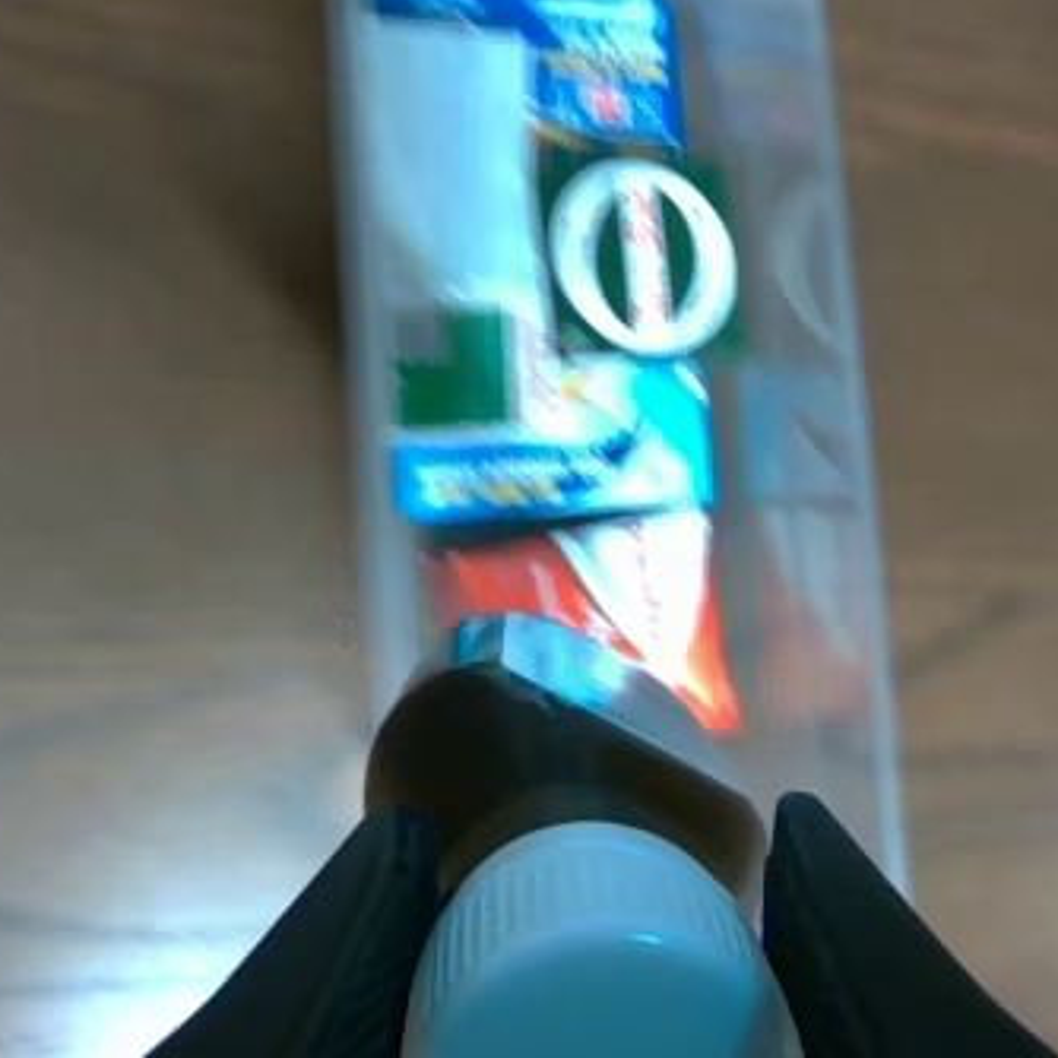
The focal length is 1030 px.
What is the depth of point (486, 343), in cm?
29.3
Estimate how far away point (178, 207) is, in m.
0.324
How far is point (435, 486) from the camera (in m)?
0.301
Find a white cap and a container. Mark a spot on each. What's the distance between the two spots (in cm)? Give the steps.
White cap: pixel (593, 958), depth ≈ 7.3 cm
Container: pixel (619, 486), depth ≈ 31.8 cm
Gap across the image ≈ 3.7 cm
Depth gap = 31.8 - 7.3 = 24.5 cm
Straight-line distance = √(gap across the image² + depth gap²) = √(3.7² + 24.5²) = 24.8 cm
